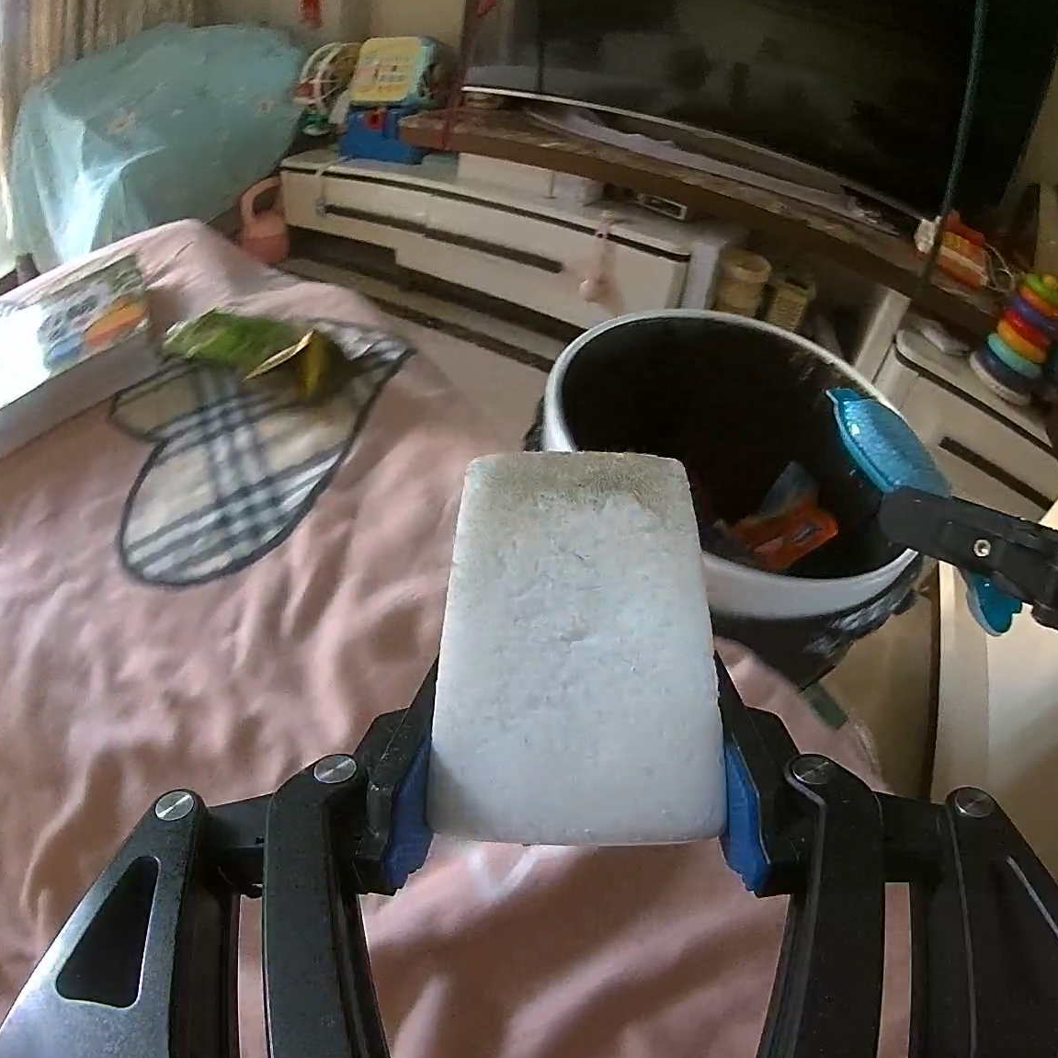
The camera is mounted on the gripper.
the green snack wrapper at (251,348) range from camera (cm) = 25.8
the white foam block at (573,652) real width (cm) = 4.8
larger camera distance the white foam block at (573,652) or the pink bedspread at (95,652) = pink bedspread
